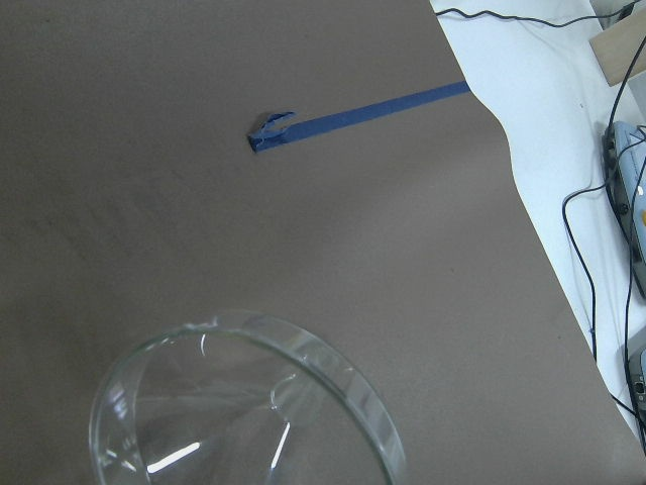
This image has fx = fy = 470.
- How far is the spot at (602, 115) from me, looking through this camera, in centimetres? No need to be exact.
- ~78 centimetres
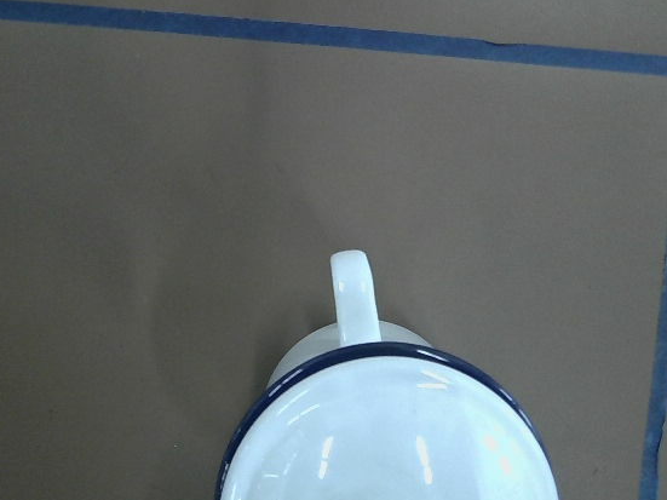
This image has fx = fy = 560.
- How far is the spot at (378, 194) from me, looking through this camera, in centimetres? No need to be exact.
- ~28 centimetres
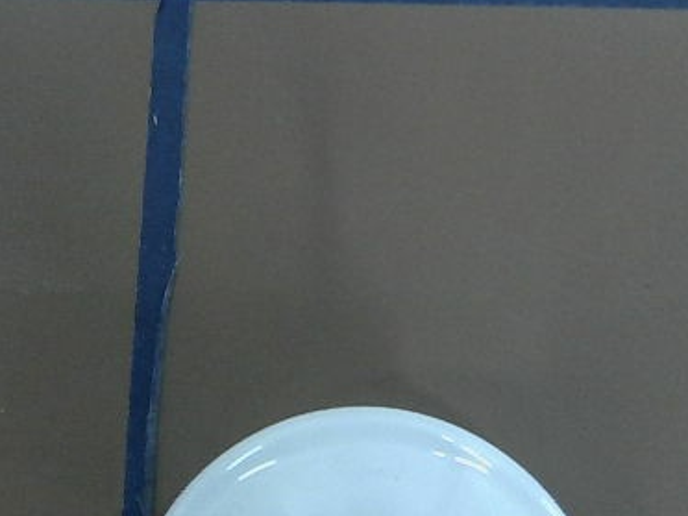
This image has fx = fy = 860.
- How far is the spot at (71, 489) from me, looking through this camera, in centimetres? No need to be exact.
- ~21 centimetres
